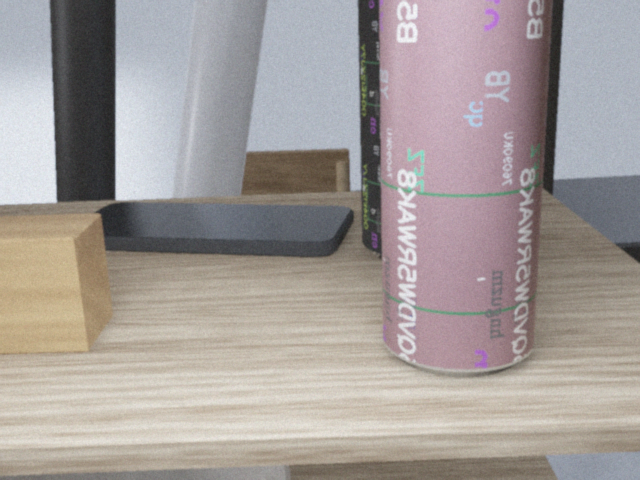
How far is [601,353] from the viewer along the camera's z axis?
266 millimetres

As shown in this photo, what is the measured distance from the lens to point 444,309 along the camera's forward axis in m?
0.242

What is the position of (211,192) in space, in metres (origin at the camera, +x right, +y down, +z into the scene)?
(-0.094, -0.041, 0.656)

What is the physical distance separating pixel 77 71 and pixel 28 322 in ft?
1.666

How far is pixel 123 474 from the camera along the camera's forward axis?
0.495m

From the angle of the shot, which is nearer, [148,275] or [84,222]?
[84,222]

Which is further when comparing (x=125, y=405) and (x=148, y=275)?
(x=148, y=275)

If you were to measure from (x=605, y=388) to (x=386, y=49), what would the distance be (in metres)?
0.128

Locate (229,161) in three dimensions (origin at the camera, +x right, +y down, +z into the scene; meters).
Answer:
(-0.078, -0.068, 0.654)

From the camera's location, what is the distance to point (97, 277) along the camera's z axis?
0.961 feet

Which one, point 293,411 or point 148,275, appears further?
point 148,275

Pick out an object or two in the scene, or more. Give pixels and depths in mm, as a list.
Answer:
- phone [225,228]: 404 mm

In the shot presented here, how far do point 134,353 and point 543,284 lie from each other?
175mm

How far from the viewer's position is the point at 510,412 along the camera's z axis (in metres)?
0.230

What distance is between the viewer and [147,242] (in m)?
0.392

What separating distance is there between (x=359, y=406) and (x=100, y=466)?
0.260 ft

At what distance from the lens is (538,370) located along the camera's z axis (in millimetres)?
255

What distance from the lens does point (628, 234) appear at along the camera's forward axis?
12.933 feet
